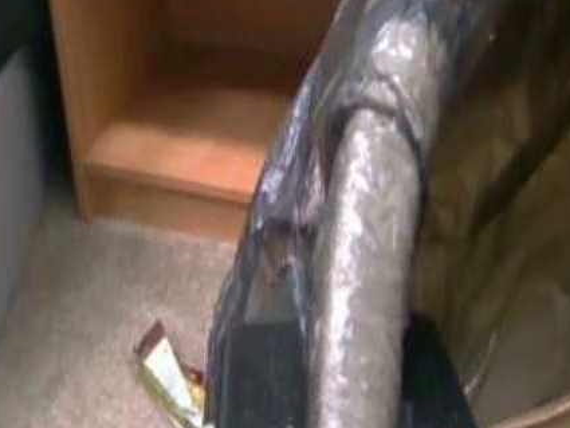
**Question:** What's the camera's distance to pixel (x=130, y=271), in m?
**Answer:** 0.790 m

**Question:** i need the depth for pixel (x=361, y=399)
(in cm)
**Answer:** 10.2 cm

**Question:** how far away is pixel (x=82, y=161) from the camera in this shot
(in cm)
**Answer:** 81.9 cm

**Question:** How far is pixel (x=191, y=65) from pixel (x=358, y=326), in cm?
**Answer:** 90.8 cm

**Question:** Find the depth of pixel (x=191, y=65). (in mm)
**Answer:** 982 mm

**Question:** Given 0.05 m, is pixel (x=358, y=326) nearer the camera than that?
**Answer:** no

